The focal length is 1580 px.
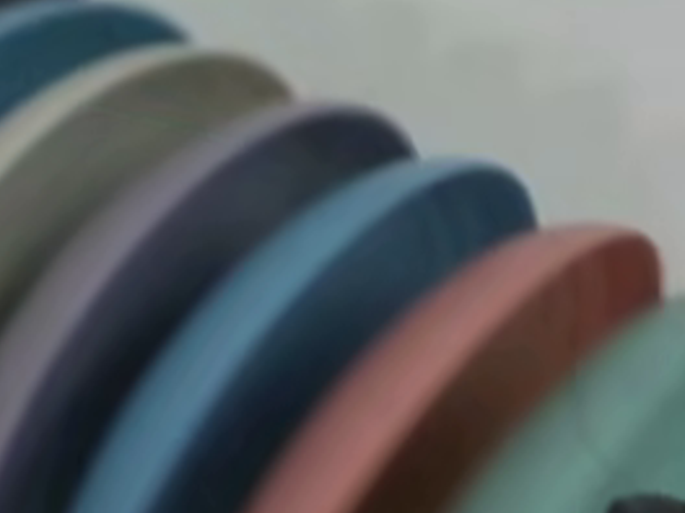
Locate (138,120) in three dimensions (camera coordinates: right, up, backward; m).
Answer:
(-0.052, 0.035, -0.402)

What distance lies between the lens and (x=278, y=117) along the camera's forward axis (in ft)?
1.289

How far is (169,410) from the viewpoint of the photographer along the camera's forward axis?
13.22 inches

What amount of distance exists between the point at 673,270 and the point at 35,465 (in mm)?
255

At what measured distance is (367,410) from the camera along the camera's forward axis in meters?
0.316

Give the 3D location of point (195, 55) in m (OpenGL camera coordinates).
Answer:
(-0.039, 0.053, -0.418)

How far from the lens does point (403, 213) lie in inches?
15.04

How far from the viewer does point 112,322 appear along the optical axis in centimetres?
35.4

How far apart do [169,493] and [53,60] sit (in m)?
0.130

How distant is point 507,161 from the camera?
0.551m

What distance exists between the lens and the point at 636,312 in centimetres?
41.4

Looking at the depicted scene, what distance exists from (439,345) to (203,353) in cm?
5.2

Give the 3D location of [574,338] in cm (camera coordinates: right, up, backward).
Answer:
(5.8, -2.0, -39.9)

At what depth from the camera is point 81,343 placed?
0.346 m

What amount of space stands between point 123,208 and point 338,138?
0.246ft

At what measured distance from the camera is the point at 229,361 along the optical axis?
0.338m

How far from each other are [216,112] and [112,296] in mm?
94

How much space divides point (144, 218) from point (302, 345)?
4.6 cm
